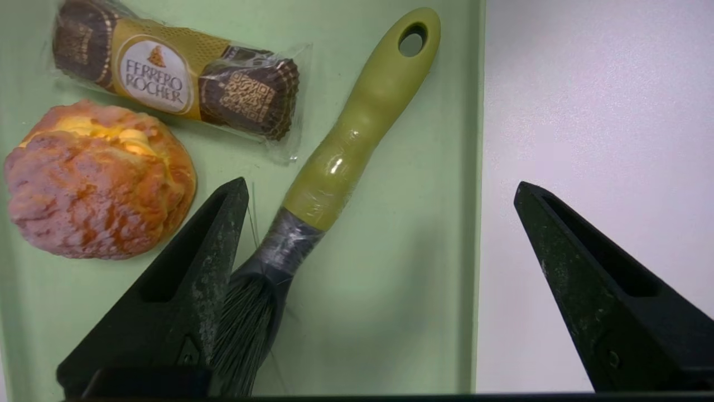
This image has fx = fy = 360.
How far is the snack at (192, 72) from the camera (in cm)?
15.9
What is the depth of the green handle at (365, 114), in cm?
16.6
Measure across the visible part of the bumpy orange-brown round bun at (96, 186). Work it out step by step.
True size ≈ 7.0 cm
Edge pixels: (82, 257), (114, 106)
Size in the image = sqrt((114 - 82)^2 + (257 - 106)^2) = 154 px
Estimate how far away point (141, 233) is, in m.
0.162
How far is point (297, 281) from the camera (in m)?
0.203
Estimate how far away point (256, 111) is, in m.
0.163
